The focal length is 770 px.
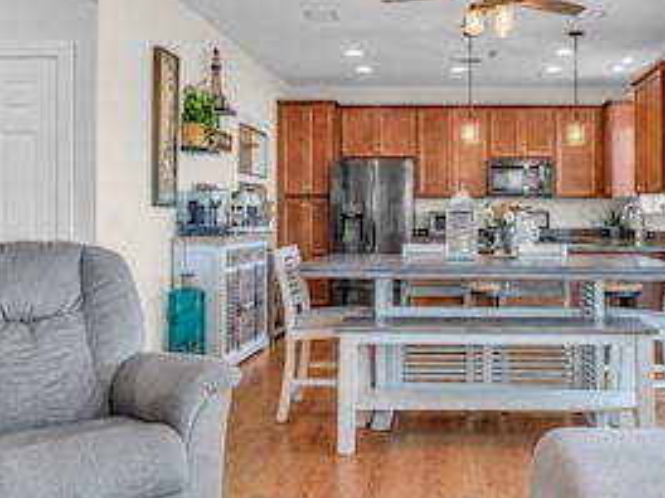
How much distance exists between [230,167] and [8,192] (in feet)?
7.77

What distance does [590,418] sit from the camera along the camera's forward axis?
4.17 metres

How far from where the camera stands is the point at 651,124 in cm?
603

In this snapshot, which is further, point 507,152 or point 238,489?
point 507,152

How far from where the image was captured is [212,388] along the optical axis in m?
2.55

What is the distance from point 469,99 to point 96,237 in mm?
4881

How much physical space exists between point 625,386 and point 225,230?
10.1ft

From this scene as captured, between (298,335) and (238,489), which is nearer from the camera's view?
(238,489)

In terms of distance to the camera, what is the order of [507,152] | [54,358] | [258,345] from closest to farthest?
[54,358] < [258,345] < [507,152]

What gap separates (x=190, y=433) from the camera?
2547 mm

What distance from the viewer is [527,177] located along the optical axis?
7941mm

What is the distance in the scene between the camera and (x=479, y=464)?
11.4ft

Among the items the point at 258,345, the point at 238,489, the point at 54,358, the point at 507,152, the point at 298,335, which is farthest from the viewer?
the point at 507,152

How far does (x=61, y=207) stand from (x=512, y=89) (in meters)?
5.33

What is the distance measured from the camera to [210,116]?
5571 millimetres

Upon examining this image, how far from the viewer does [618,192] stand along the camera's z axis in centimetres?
752

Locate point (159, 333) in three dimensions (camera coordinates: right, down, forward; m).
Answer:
(-1.07, 0.53, 5.18)

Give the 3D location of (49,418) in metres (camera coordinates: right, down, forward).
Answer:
(-0.91, 0.55, 2.72)

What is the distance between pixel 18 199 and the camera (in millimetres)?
4476

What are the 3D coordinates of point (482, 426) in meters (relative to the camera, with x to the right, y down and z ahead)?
(0.82, 0.95, 4.10)

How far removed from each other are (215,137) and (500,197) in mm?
3438

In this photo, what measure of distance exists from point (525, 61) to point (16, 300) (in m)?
5.38

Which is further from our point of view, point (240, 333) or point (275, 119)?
point (275, 119)
